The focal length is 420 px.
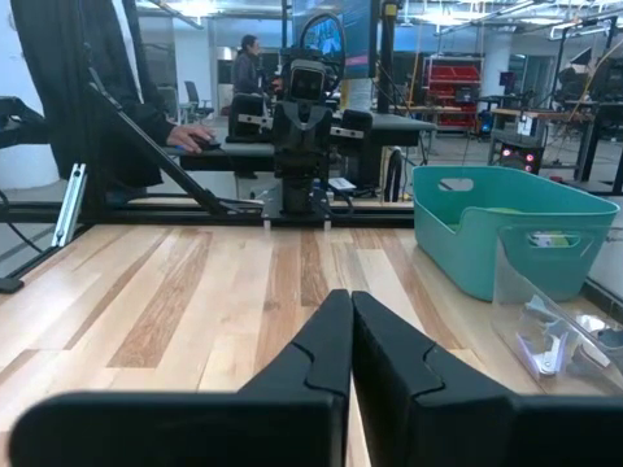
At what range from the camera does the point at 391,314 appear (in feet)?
0.29

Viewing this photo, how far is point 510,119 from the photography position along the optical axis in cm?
421.0

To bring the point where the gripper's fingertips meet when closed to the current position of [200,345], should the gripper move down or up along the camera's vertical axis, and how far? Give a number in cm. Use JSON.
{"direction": "down", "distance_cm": 9.1}

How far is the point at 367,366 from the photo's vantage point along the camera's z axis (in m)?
0.08

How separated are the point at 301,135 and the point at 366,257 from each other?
0.21m

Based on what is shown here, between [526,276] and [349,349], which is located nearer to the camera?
[349,349]

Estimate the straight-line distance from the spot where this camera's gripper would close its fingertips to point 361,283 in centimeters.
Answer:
45.0

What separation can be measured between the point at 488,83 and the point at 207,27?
9.770 ft

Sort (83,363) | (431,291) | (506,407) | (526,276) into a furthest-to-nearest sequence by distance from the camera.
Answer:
(431,291) > (526,276) > (83,363) > (506,407)

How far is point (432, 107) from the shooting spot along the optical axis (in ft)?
14.33

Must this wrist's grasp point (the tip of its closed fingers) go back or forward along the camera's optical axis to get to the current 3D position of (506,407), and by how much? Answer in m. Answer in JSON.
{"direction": "back", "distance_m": 0.073}

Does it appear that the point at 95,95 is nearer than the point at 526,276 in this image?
No

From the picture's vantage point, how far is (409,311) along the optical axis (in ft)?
1.59

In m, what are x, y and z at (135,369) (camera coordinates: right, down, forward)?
(-0.159, 0.123, 0.378)

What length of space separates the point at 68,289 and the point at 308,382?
0.55 meters

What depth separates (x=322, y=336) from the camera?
0.08 m

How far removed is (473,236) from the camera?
486 millimetres

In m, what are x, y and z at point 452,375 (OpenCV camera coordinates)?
(0.021, 0.021, 0.062)

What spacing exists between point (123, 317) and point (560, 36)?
16.668 ft

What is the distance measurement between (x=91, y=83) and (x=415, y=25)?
14.050ft

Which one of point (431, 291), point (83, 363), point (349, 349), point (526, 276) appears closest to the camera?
point (349, 349)

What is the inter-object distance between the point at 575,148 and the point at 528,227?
16.190 ft

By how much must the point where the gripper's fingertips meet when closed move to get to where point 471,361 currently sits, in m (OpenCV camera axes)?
(0.143, 0.103, 0.291)

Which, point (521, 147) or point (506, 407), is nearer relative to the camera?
point (506, 407)

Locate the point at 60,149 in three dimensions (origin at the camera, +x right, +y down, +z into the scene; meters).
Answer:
(-0.436, -0.145, 0.728)

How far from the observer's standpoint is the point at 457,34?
14.505 feet

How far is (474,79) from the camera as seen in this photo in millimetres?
4416
